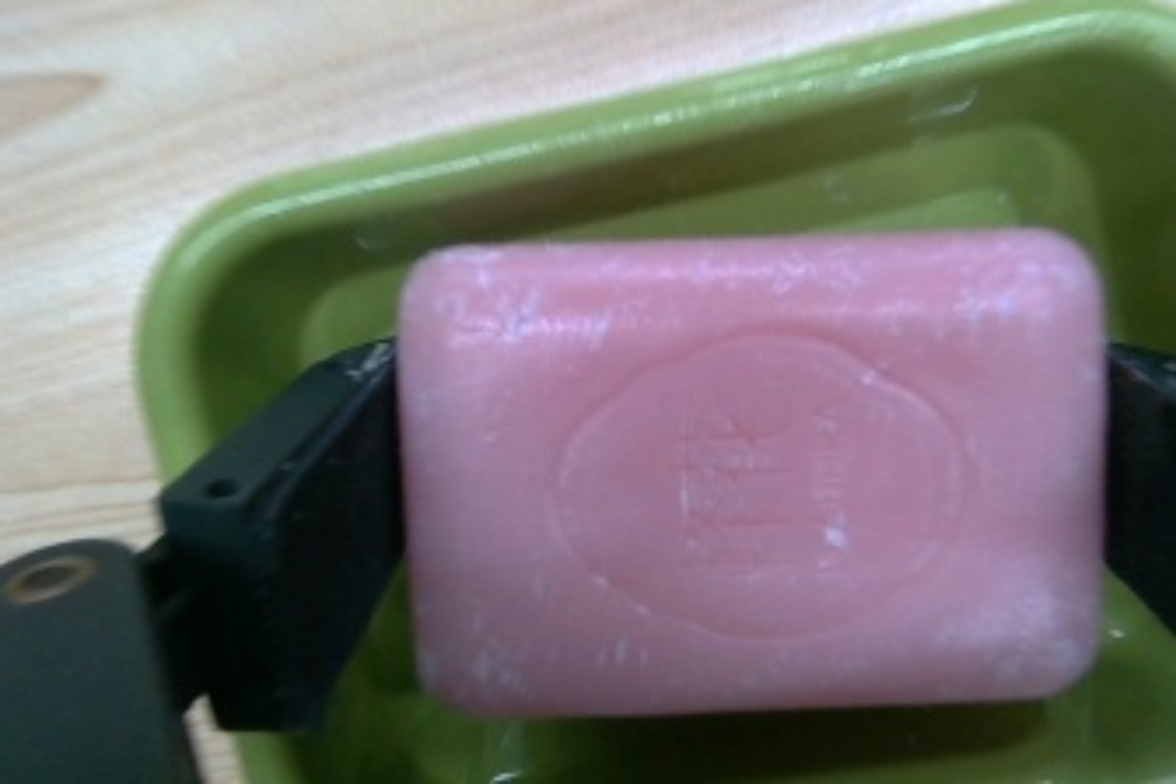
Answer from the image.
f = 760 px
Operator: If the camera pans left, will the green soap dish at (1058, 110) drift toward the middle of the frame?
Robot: No
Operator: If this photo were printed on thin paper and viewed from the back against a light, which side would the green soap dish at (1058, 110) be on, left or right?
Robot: Left
